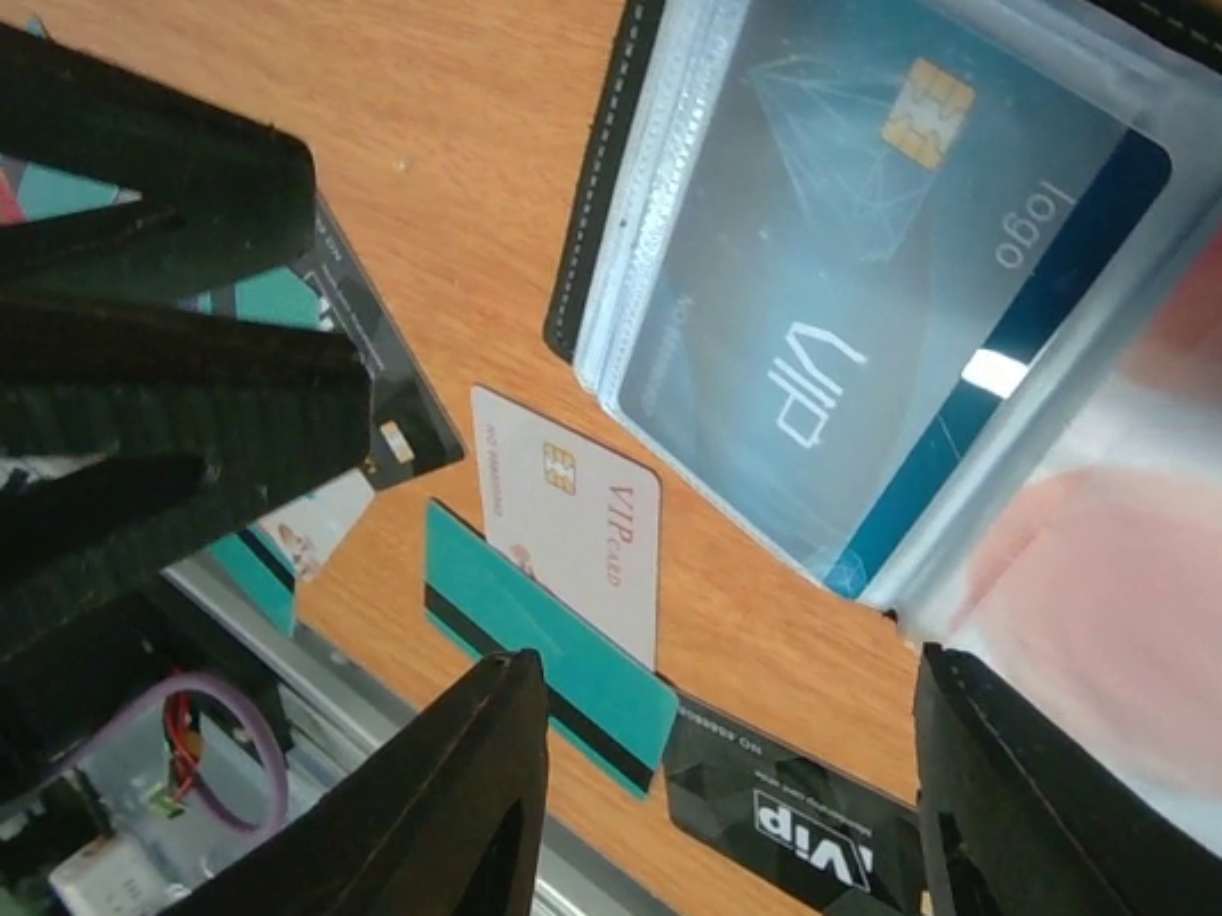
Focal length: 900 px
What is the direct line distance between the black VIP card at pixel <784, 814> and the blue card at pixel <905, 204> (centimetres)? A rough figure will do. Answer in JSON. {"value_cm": 15}
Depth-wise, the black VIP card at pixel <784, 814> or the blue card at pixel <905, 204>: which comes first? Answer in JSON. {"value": "blue card"}
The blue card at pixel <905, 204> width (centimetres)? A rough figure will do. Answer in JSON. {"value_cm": 5}
